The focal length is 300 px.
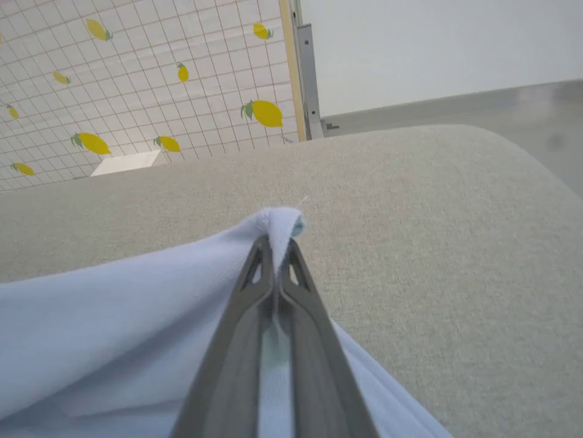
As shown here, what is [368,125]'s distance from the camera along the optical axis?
1106mm

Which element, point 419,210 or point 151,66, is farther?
point 151,66

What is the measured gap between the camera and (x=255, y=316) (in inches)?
2.95

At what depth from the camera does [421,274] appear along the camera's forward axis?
0.249 meters

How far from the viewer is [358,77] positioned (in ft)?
3.258

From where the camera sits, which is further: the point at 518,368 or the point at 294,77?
the point at 294,77

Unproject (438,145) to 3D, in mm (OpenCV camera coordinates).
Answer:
(180, -90, 384)

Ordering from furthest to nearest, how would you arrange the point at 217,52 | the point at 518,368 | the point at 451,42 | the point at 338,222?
1. the point at 451,42
2. the point at 217,52
3. the point at 338,222
4. the point at 518,368

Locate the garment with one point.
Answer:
[89, 341]

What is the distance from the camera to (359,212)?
0.306m

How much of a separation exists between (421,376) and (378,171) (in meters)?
0.222

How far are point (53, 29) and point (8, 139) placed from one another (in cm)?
47.4

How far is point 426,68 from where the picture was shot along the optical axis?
981 millimetres

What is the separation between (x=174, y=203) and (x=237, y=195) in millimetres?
80

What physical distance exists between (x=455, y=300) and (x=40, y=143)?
126.9 centimetres

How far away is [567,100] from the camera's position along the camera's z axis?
3.483 ft

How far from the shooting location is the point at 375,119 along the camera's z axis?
1.098 meters

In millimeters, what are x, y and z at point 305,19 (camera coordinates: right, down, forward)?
(43, -583, 875)
